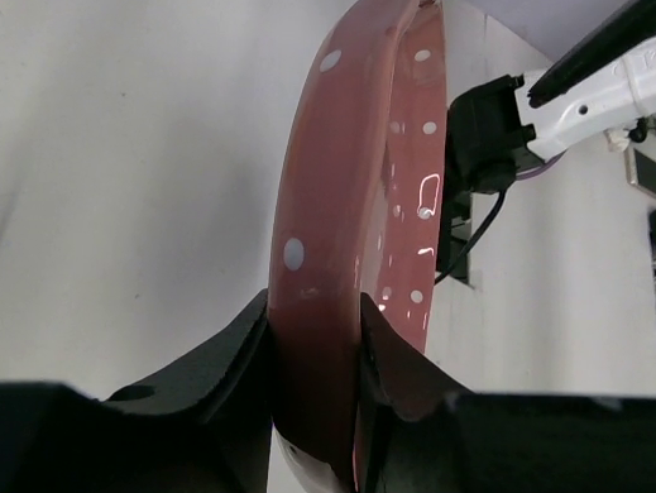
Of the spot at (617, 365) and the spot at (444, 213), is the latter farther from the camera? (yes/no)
No.
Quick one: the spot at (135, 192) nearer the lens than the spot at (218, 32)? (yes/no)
Yes.
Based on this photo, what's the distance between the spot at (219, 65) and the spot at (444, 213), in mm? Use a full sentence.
Between the spot at (219, 65) and the spot at (444, 213), the distance is 270 mm.
